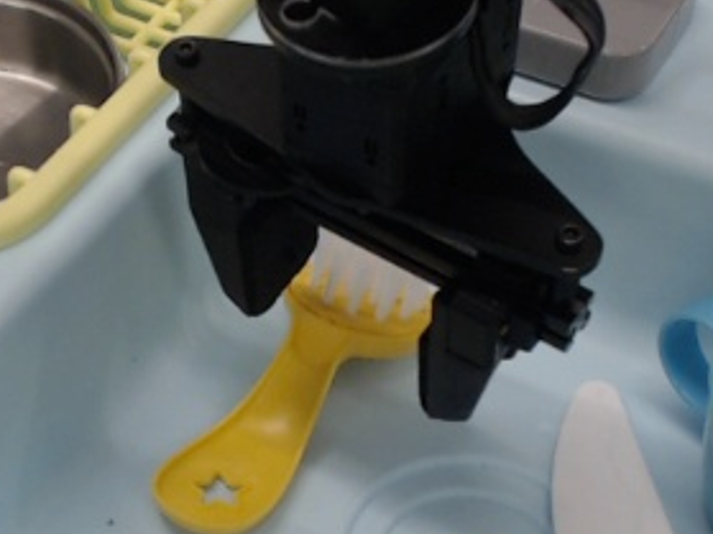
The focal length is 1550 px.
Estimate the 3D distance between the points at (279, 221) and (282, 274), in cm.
2.0
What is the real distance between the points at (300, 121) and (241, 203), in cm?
3.9
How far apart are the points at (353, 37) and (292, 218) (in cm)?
9.9
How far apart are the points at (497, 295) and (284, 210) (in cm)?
6.8
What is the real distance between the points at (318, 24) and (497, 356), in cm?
8.4
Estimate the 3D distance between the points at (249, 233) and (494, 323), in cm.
6.6
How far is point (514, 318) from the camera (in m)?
0.31
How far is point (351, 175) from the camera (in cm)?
30.0
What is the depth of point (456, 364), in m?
0.32
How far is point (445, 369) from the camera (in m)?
0.32
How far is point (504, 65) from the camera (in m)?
0.31
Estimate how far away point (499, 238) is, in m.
0.29
